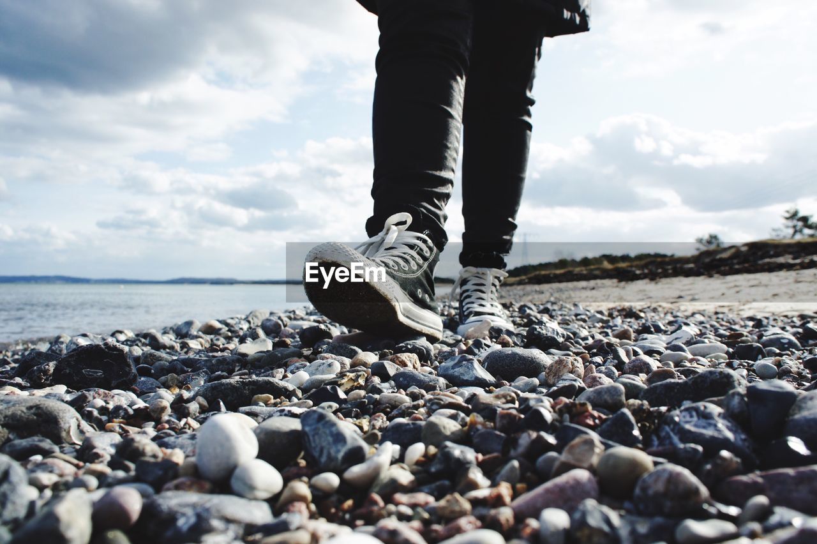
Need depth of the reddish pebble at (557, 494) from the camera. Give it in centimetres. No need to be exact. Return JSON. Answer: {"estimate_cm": 54}
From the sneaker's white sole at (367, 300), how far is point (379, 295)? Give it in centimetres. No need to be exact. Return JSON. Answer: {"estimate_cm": 2}
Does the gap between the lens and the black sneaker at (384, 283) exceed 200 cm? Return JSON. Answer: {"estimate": false}
